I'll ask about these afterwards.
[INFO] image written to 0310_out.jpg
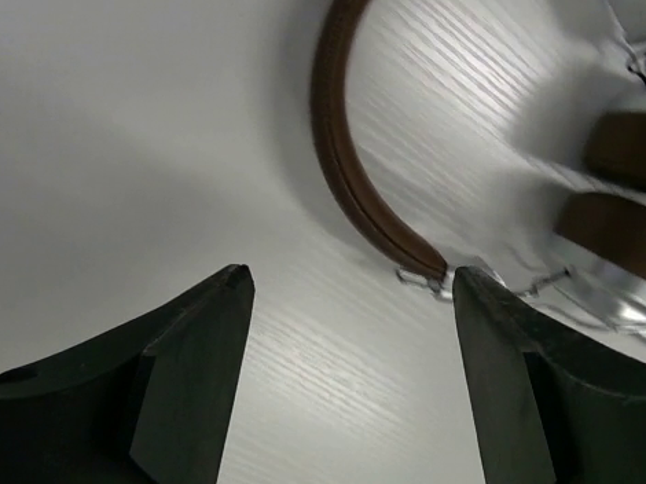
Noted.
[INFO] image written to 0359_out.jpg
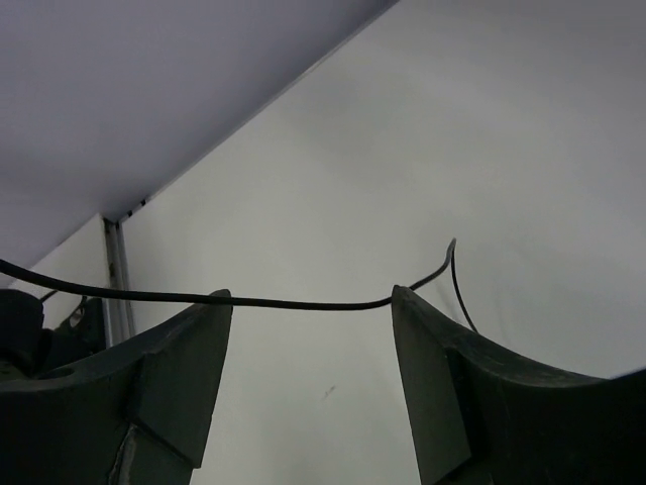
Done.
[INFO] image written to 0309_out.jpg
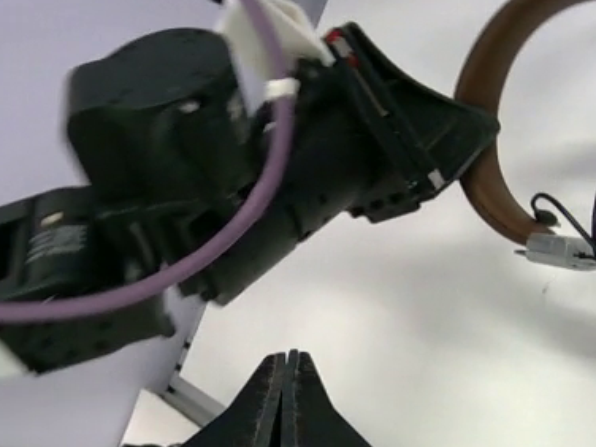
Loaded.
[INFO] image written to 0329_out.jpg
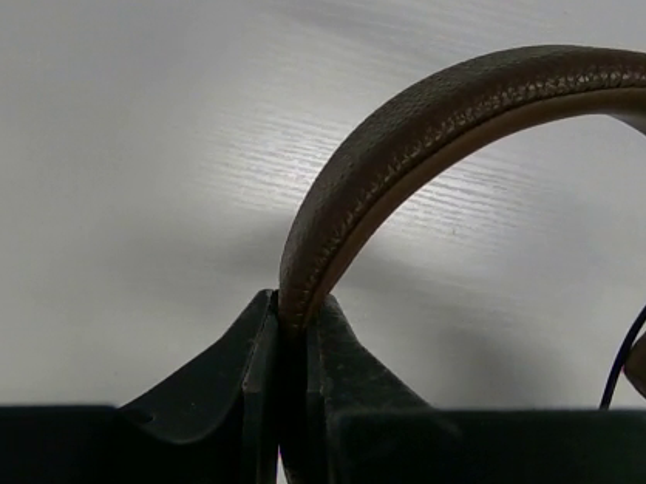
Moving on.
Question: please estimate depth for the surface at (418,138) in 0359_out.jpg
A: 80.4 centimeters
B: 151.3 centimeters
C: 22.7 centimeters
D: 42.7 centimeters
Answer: D: 42.7 centimeters

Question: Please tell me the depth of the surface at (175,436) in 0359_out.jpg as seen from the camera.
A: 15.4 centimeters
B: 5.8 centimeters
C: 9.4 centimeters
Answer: C: 9.4 centimeters

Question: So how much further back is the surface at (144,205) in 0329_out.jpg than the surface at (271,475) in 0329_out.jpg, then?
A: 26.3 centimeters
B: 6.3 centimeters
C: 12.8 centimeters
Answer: C: 12.8 centimeters

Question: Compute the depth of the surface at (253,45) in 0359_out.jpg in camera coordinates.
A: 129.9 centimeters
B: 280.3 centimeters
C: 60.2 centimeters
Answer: C: 60.2 centimeters

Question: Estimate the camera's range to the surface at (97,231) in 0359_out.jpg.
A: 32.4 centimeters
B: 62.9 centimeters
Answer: B: 62.9 centimeters

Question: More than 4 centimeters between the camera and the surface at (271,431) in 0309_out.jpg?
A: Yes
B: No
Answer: A: Yes

